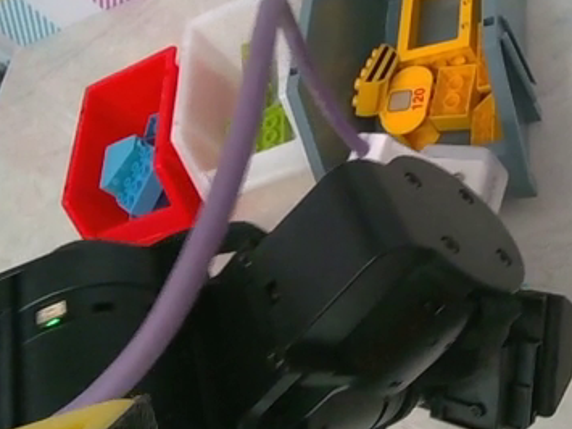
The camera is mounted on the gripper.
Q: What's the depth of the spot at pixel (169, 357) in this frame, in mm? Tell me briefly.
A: 189mm, roughly.
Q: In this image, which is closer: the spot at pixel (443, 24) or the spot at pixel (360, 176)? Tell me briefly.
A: That would be the spot at pixel (360, 176).
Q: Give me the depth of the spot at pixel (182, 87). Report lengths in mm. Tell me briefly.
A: Approximately 582mm.
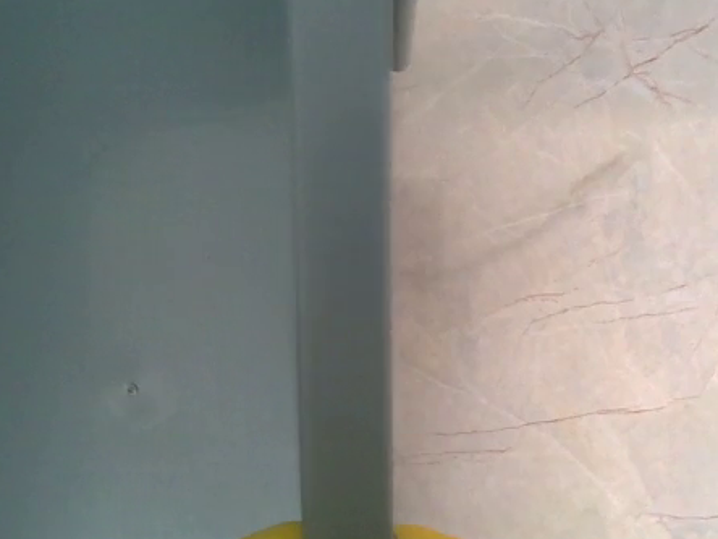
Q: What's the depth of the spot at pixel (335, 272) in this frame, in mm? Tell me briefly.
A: 68mm, roughly.
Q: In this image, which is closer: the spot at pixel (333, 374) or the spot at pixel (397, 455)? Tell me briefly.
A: That would be the spot at pixel (333, 374).
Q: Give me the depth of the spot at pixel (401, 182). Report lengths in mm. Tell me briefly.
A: Approximately 177mm.
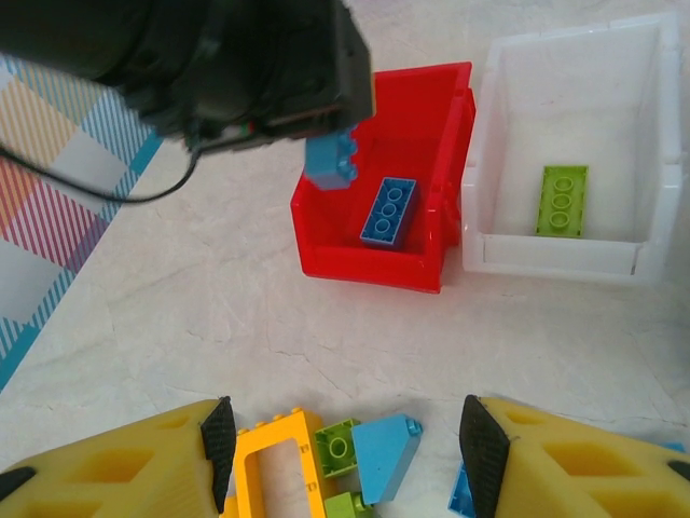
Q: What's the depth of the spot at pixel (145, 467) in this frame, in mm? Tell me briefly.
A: 65mm, roughly.
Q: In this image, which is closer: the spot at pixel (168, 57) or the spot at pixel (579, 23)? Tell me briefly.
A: That would be the spot at pixel (168, 57).
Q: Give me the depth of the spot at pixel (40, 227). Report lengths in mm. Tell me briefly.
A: Approximately 555mm.
